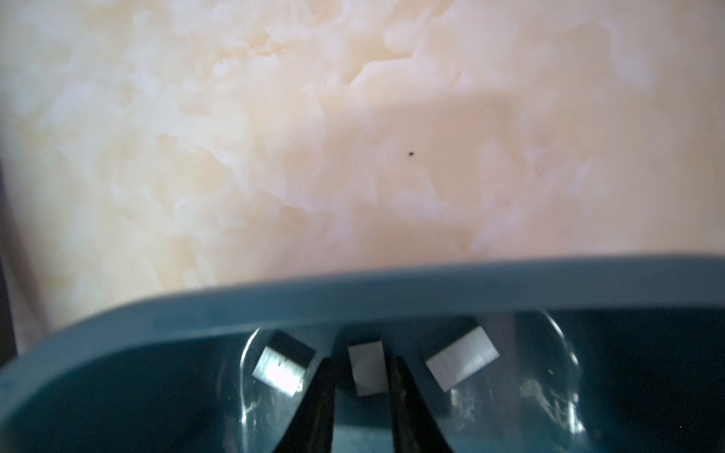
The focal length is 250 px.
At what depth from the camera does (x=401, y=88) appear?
9.7cm

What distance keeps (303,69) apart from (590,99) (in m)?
0.107

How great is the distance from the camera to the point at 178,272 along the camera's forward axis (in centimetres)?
10.5

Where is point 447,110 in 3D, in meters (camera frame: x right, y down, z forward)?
(0.033, -0.041, 0.096)

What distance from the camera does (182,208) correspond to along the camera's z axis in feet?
0.340

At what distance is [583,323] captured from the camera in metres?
0.089

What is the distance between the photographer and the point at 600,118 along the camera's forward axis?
93mm

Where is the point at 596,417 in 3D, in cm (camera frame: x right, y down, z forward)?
(8.4, 6.4, 9.0)

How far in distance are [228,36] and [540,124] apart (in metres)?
0.124

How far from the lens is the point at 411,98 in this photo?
0.317 ft

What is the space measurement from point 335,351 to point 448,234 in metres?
0.060

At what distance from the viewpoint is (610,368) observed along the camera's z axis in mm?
86

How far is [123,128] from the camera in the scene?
0.104m

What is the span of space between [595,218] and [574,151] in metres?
0.024

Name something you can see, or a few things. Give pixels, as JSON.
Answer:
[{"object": "teal tray", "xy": [392, 285]}]
